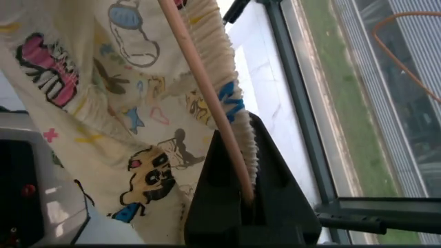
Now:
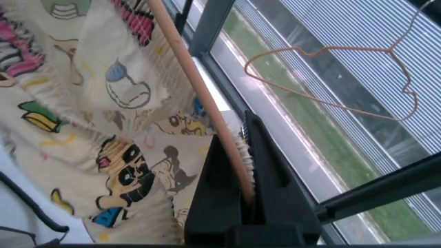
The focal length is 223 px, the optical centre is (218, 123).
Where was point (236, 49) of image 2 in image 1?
[298, 8]
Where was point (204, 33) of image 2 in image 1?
out of view
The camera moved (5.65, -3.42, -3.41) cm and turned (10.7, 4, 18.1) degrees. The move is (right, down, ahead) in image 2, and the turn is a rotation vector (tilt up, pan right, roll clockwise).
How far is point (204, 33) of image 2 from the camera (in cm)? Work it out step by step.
Match in image 1: out of view, so can't triangulate
Depth ≈ 146.9 cm
